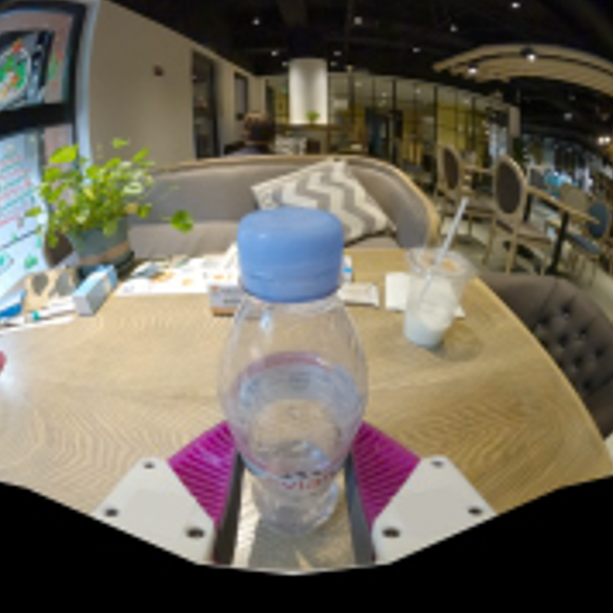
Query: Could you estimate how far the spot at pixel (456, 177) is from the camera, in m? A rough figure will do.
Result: 2.4
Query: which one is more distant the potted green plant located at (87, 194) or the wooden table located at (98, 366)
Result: potted green plant
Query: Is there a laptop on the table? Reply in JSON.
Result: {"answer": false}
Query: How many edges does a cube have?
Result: A cube has 12 edges.
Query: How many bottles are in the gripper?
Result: There is one bottle in the gripper.
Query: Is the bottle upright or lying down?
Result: Upright
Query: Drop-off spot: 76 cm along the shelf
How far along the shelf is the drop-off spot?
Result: The drop-off spot is 76 cm along the shelf.
